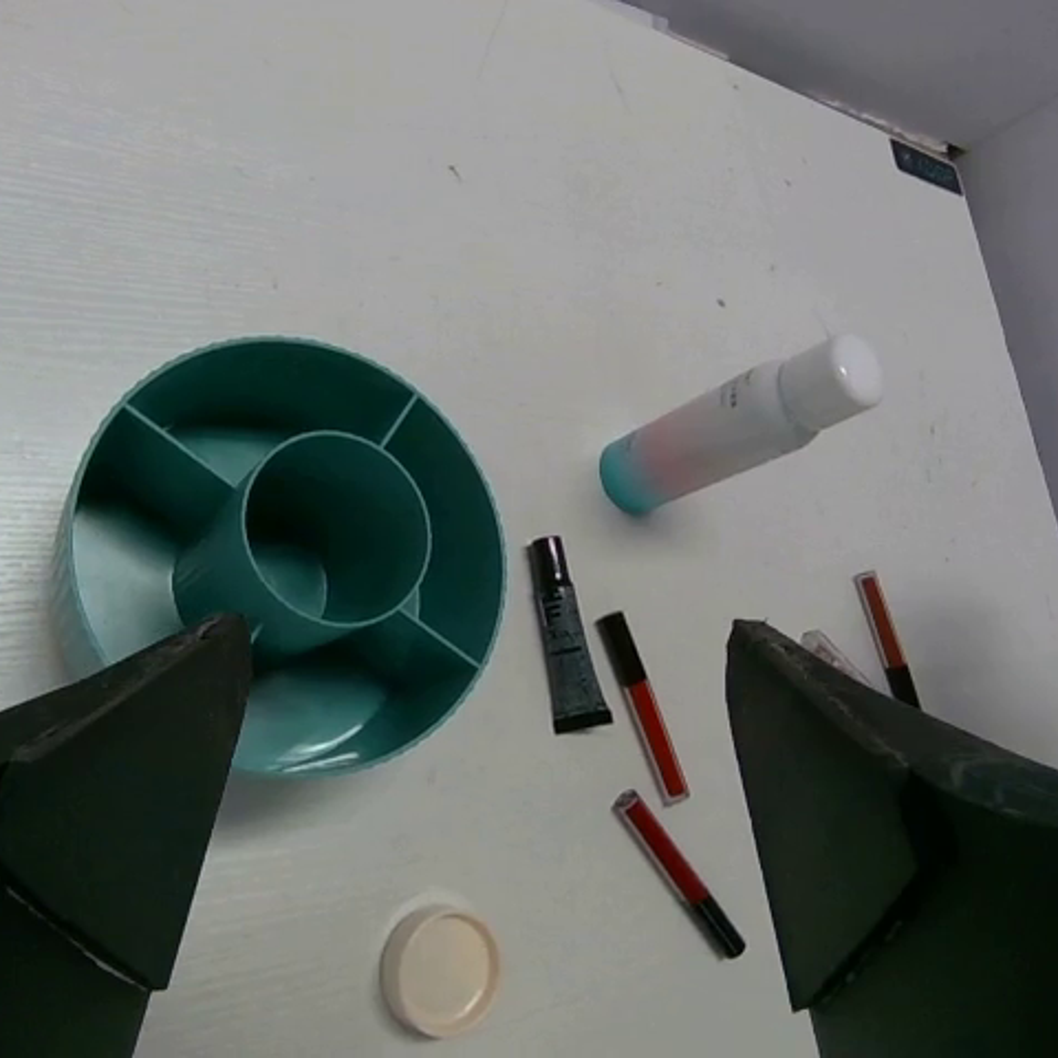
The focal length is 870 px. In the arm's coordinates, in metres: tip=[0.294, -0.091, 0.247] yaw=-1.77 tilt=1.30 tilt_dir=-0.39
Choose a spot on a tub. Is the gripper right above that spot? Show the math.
Tub: pixel (113, 596)
Where the gripper would land: (172, 755)
Error right in the picture ~ -0.033 m
Error up in the picture ~ 0.053 m
Picture right, in the arm's axes = (cos(yaw), sin(yaw)) = (cos(-1.77), sin(-1.77)) = (-0.198, -0.980)
Picture up, in the arm's axes = (-sin(yaw), cos(yaw)) = (0.980, -0.198)
Move = error right * picture right + error up * picture up = -0.033 * (-0.198, -0.980) + 0.053 * (0.980, -0.198) = (0.058, 0.022) m
Target = tip + move = (0.294, -0.091) + (0.058, 0.022) = (0.352, -0.069) m
Length of the move = sqrt(0.058**2 + 0.022**2) = 0.062 m
Lined up (within 0.02 m)? 0.062 >= 0.02, so no
